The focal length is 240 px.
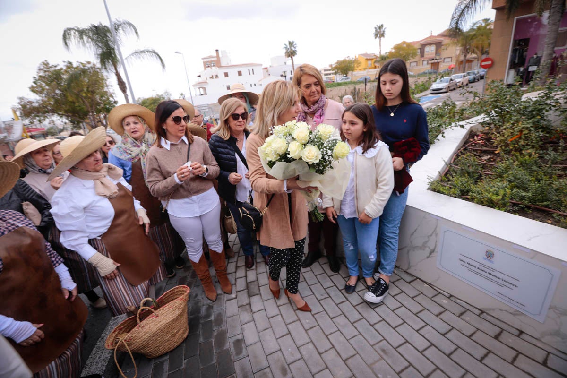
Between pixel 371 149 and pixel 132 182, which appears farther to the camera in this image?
pixel 132 182

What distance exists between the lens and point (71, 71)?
47.2ft

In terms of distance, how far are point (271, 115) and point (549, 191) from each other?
2911mm

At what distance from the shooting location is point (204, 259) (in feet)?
9.87

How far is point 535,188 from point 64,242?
4.56 m

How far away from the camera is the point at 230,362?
226cm

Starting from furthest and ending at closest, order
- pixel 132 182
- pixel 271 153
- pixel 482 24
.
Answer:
1. pixel 482 24
2. pixel 132 182
3. pixel 271 153

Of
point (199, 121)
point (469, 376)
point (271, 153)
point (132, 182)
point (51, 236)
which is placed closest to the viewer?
point (271, 153)

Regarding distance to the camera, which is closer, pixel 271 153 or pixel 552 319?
pixel 271 153

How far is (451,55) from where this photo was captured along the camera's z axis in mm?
55312

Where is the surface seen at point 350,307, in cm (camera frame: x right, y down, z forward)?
(75, 134, 271)

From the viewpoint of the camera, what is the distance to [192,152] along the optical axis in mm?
2783

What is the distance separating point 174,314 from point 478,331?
2.88 meters

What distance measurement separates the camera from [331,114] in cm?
302

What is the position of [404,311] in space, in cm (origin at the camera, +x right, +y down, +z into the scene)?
(130, 131, 257)

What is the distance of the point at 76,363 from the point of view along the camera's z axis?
1.98 metres

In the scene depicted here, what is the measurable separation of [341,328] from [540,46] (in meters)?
20.3

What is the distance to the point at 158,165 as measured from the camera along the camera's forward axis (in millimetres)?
2604

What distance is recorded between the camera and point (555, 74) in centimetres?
394

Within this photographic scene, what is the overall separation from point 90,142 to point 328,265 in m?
3.11

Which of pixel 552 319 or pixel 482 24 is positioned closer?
pixel 552 319

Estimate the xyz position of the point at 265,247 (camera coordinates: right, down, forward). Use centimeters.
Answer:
(-27, 89, 363)

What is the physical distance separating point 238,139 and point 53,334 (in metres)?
2.41
